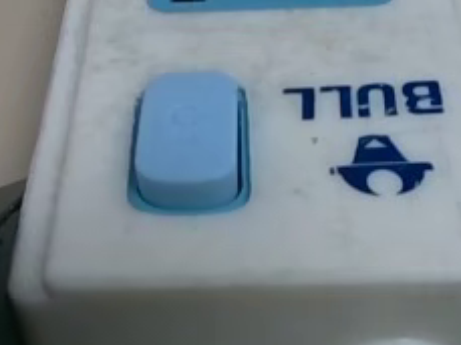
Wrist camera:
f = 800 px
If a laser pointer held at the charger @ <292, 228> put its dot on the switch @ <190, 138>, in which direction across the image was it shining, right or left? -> left
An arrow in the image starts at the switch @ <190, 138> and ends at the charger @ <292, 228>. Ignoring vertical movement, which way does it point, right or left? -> right
